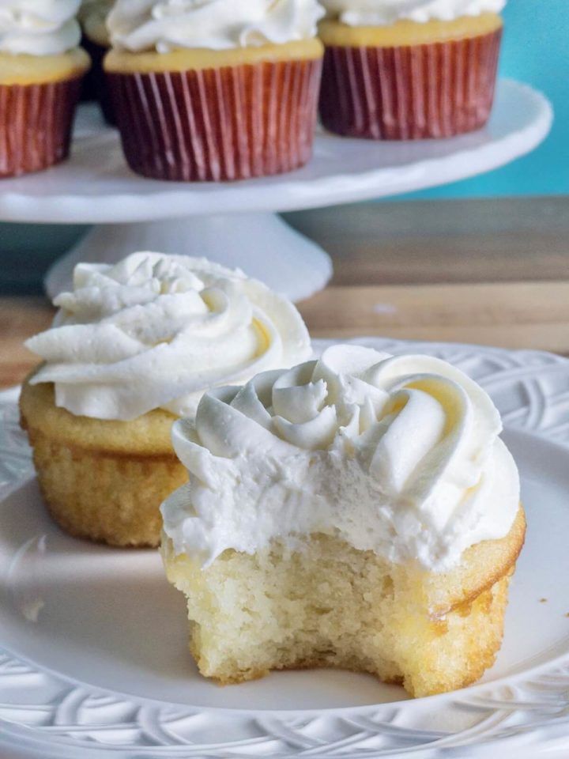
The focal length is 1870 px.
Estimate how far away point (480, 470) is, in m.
0.361
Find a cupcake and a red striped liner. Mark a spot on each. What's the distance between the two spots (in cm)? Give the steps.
Cupcake: at (345, 522), depth ~ 36.6 cm
Red striped liner: at (217, 120), depth ~ 57.1 cm
Offset across the image ~ 11.2 cm
Depth offset = 57.1 - 36.6 = 20.5 cm
Total distance = sqrt(offset across the image**2 + depth offset**2) = sqrt(11.2**2 + 20.5**2) = 23.4 cm
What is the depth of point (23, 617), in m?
0.396
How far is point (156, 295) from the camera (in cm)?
43.7
